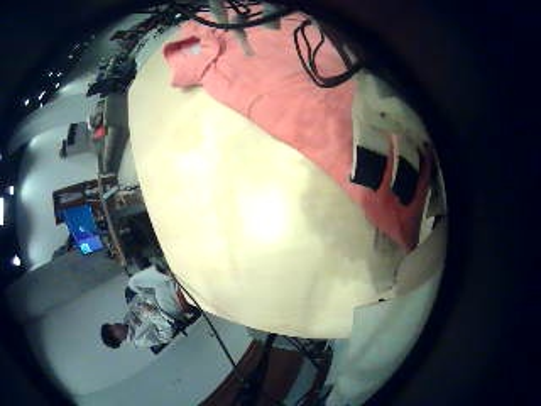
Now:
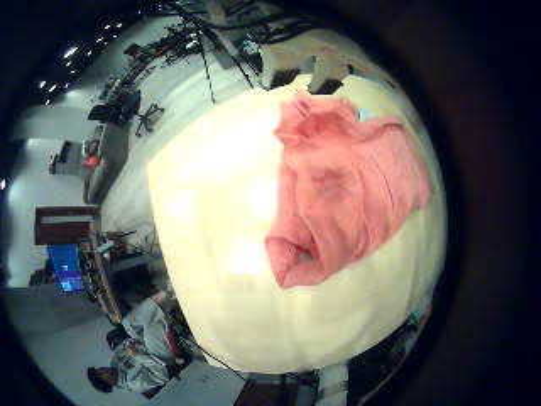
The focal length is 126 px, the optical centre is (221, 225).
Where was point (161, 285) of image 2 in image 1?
hidden
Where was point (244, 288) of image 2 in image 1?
[189, 144]
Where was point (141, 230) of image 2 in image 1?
hidden
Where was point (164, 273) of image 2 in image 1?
hidden
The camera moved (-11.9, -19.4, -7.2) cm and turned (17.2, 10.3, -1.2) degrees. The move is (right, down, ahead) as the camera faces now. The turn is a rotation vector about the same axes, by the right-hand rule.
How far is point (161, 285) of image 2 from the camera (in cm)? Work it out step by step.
Match in image 1: hidden, so can't triangulate
Depth by eye ≈ 149.1 cm
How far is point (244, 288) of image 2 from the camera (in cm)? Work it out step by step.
Match in image 1: (189, 144)
Lens distortion: too large to triangulate
Depth by eye ≈ 24.1 cm
